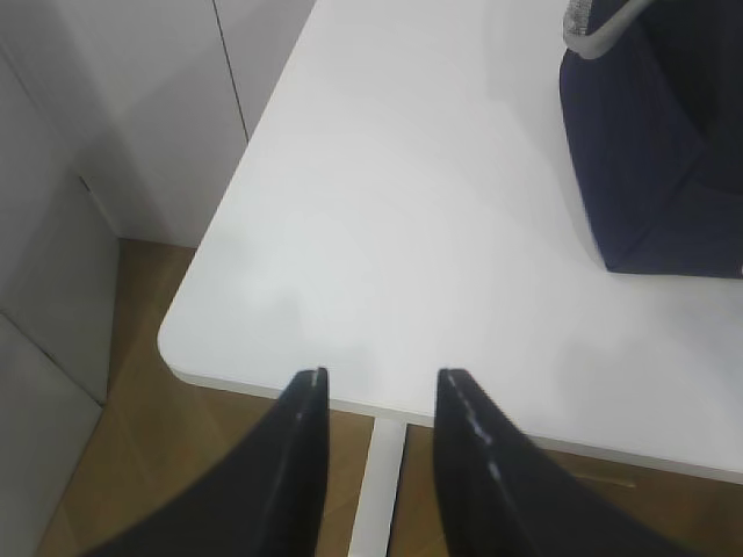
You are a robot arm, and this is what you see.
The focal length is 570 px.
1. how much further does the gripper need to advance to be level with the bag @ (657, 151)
21.6 cm
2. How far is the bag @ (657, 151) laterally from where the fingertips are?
Right 15.2 cm
